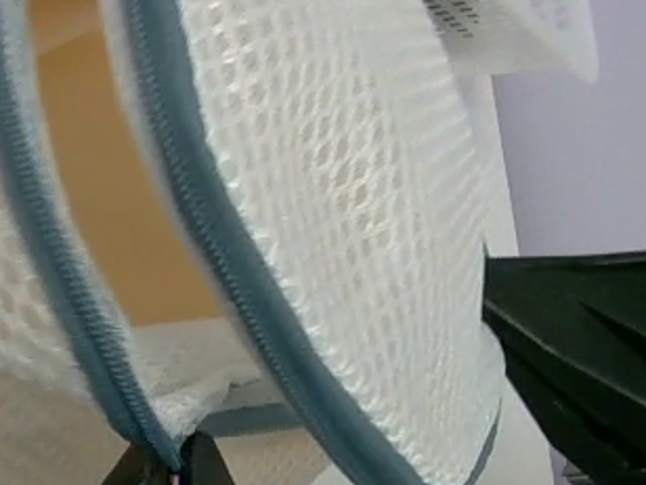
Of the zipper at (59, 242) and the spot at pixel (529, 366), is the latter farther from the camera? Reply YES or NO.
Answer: YES
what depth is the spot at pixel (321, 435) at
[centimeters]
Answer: about 12 cm
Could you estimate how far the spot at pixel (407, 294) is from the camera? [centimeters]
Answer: about 14 cm
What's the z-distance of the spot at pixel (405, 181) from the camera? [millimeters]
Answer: about 143 mm
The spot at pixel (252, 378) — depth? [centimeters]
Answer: about 14 cm
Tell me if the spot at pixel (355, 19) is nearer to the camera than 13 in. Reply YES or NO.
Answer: YES
